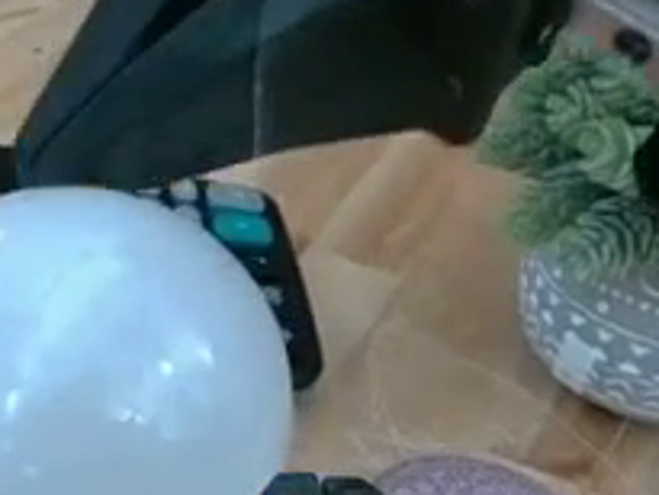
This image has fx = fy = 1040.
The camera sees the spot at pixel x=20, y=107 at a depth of 0.468 metres.
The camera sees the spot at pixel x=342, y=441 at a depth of 0.315 metres.
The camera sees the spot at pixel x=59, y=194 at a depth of 0.128 metres.
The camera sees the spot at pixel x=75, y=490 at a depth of 0.109 metres.
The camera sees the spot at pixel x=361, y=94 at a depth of 0.173 metres.
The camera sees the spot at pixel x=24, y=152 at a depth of 0.148 metres.
